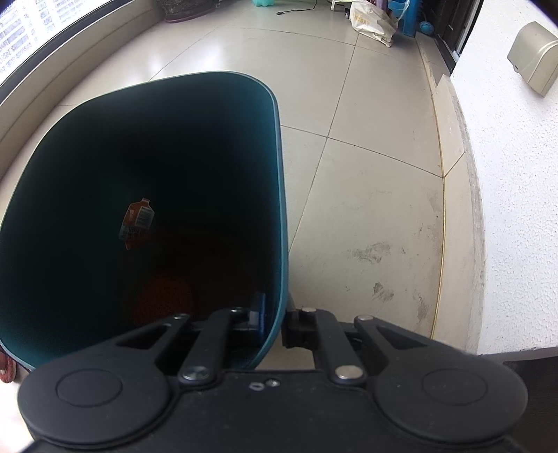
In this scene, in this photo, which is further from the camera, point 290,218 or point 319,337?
point 290,218

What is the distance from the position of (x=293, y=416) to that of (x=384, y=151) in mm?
577

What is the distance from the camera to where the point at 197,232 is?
34.9cm

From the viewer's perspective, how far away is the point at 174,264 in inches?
13.34

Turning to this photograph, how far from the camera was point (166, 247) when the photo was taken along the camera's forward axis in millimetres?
345

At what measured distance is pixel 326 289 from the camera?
1.298 feet

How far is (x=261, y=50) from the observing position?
715 mm

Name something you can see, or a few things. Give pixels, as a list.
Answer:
- orange carton [136, 223]

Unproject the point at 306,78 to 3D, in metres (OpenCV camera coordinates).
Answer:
(0.090, -0.452, 0.630)

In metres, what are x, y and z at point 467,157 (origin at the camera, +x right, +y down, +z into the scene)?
(0.391, -0.164, 0.398)

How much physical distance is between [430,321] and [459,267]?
0.341ft

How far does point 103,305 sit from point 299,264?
292 mm

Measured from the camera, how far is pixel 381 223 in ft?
1.455

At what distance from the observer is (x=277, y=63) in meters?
0.668

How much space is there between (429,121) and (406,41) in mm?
698

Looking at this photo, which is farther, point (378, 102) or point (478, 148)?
point (378, 102)

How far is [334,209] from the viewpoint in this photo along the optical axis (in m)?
0.454

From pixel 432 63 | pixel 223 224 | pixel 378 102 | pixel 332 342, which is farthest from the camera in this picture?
pixel 432 63
